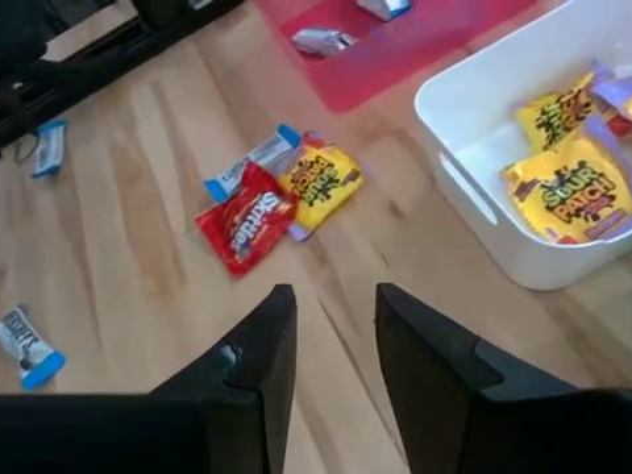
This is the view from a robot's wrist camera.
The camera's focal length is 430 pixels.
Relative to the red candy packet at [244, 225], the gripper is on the right.
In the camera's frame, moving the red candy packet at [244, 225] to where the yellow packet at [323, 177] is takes 6.3 cm right, 3.9 cm up and 0.3 cm back.
